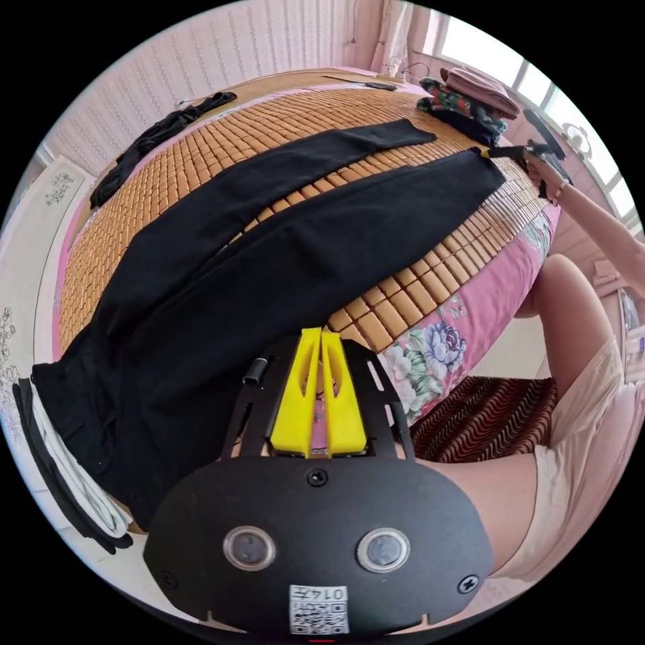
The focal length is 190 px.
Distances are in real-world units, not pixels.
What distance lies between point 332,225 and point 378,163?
25.6 centimetres

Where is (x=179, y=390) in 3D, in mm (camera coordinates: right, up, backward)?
(-193, -81, -197)

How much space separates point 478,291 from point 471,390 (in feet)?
1.782

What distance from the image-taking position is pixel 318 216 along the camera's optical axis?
246 millimetres

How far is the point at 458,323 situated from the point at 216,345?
1.124 ft

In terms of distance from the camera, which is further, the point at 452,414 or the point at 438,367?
the point at 452,414

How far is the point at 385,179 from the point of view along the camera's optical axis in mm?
274

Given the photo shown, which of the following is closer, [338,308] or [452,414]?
[338,308]

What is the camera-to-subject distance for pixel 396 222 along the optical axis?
255 mm

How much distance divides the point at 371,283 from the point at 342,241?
71mm

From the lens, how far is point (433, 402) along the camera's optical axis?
0.836ft

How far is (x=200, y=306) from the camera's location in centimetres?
22.0

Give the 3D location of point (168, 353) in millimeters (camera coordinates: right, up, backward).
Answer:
(-218, -34, -208)

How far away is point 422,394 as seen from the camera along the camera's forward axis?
0.793 ft

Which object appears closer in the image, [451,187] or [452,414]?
[451,187]

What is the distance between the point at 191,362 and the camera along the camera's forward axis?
0.205 m

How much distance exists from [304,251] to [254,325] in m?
0.115

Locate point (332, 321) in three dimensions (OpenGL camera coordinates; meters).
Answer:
(0.008, 0.009, -0.243)

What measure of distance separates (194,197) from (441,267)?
1.574ft

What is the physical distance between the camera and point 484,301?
25.6cm

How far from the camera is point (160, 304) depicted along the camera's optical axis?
0.746 feet
